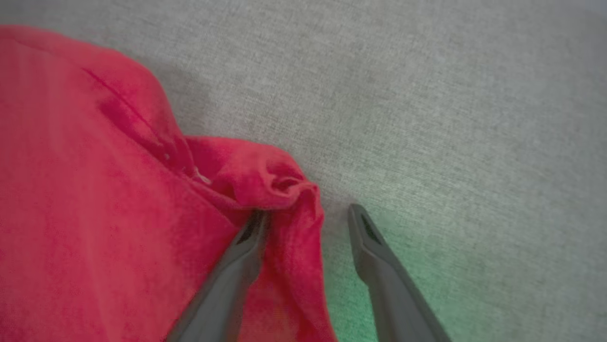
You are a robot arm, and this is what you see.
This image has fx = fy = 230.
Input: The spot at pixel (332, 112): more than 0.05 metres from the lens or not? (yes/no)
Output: Yes.
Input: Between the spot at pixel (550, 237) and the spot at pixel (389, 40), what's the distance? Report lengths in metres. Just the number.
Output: 0.125
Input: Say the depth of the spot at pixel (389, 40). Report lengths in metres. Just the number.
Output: 0.122
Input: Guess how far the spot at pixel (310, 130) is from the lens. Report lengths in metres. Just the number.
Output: 0.107
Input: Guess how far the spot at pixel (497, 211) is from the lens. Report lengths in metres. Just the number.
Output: 0.105
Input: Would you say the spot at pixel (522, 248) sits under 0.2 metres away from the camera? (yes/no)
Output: Yes.
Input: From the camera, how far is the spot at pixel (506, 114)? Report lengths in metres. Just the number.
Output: 0.117
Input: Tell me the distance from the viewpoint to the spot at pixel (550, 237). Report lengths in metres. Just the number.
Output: 0.104
